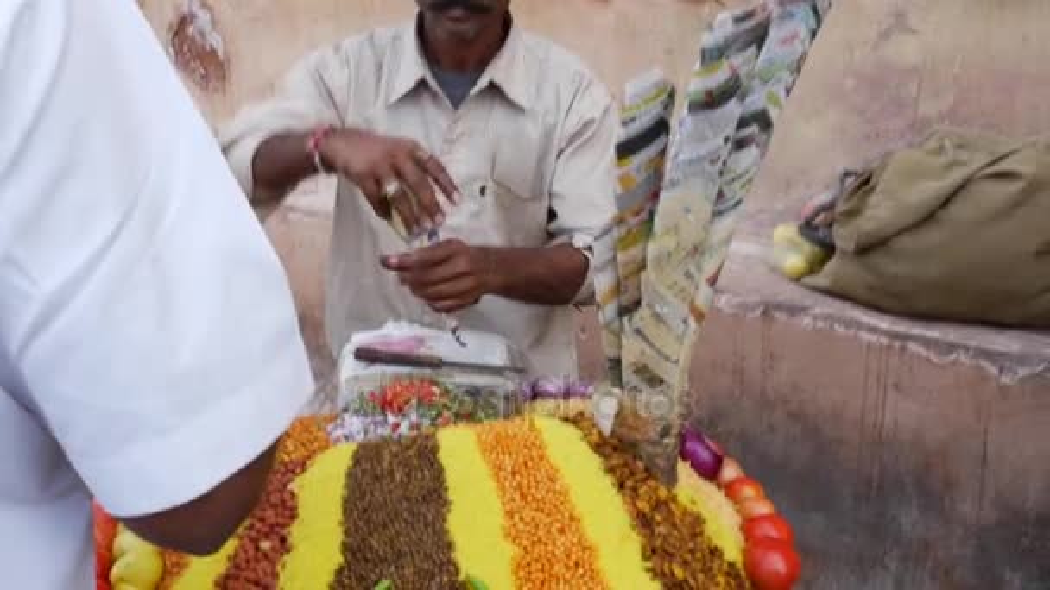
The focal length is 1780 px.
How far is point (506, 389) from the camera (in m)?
2.13
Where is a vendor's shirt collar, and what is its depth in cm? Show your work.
Position in the image: (493, 75)
Edges: (396, 64), (531, 73)
Size in pixels = √((531 − 396)² + (73 − 64)²) = 135 px
Real size ≈ 18.0 cm
Depth = focal length × real size / size in pixels = 1780 × 18.0 / 135 = 237.3 cm
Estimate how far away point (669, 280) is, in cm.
183.6
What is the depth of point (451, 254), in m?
2.15
